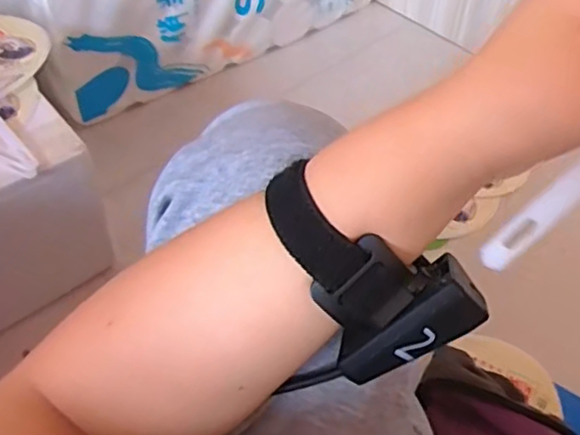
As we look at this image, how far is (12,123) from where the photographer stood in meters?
0.66

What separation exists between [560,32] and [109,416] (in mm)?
229

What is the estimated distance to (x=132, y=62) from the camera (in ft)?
2.97

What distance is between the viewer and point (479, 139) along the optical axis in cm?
21.1

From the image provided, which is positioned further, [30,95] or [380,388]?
[30,95]

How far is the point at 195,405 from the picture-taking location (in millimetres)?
268

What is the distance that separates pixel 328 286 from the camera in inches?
9.54

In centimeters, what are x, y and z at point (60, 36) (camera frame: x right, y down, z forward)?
(-30.3, -24.5, 81.5)

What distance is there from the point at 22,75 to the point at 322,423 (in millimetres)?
542

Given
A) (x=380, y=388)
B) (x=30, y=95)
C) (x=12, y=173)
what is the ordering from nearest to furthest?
(x=380, y=388)
(x=12, y=173)
(x=30, y=95)

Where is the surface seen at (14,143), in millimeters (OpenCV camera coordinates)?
(-271, -77, 625)

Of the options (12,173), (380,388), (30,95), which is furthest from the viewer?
(30,95)

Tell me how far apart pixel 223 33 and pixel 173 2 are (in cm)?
11.5

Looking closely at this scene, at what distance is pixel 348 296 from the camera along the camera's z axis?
0.24m

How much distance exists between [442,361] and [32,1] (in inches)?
26.67

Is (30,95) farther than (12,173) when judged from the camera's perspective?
Yes

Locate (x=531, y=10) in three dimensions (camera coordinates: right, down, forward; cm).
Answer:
(8.5, -7.3, 19.9)

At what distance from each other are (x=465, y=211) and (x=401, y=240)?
64.3 cm

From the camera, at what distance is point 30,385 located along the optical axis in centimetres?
28.1

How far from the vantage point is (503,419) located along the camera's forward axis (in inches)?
23.94

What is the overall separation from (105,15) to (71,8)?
4.8cm

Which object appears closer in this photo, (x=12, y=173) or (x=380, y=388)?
(x=380, y=388)

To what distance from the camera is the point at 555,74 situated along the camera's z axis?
0.19 metres
